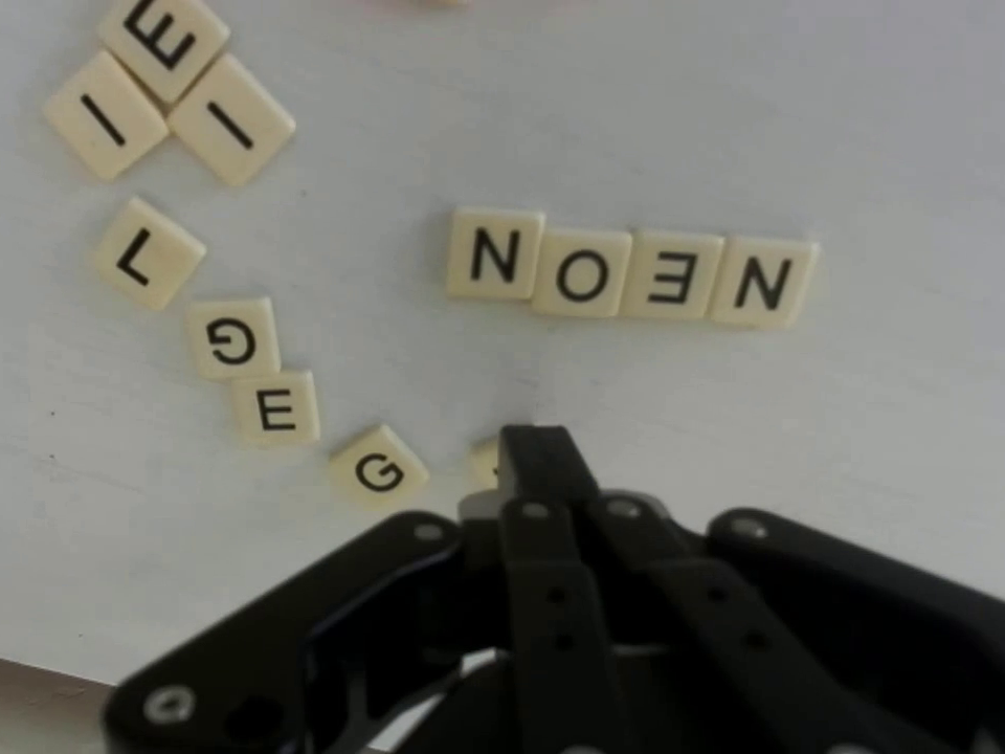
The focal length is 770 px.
the row spelling NEON width across - 18 mm
length estimate for the row spelling NEON - 76 mm
camera range to the row spelling NEON - 162 mm
